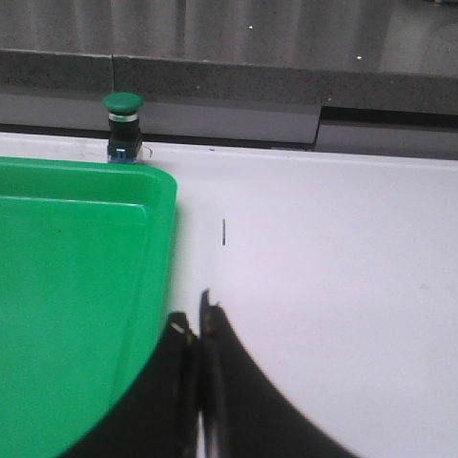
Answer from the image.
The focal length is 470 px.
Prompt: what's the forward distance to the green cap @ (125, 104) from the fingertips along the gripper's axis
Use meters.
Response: 0.344 m

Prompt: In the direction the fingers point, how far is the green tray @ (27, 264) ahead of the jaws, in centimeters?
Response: 21.7 cm

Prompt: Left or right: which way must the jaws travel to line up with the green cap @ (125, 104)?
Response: left

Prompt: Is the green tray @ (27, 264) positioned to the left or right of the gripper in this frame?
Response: left

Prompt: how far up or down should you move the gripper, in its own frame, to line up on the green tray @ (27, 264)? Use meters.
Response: down by 0.085 m

